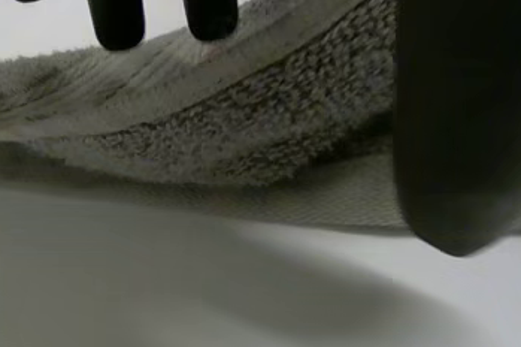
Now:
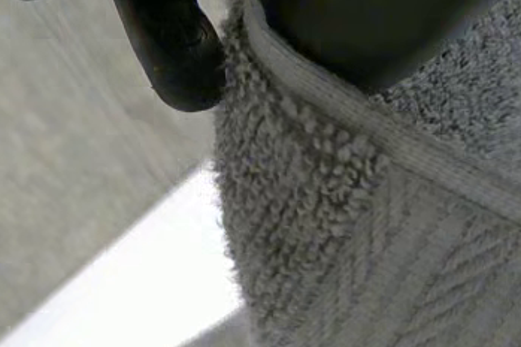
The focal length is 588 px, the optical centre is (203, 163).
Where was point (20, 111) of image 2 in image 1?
out of view
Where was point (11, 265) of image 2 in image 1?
out of view
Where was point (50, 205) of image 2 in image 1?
out of view
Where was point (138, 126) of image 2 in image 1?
out of view
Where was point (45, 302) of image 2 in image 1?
out of view
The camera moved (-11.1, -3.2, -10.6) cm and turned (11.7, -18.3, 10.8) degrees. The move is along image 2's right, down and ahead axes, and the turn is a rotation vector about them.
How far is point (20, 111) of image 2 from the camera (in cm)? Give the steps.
Same point in image 1: out of view, so can't triangulate
Depth ≈ 68.7 cm
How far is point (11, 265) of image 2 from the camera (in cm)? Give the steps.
Same point in image 1: out of view, so can't triangulate
Depth ≈ 68.5 cm
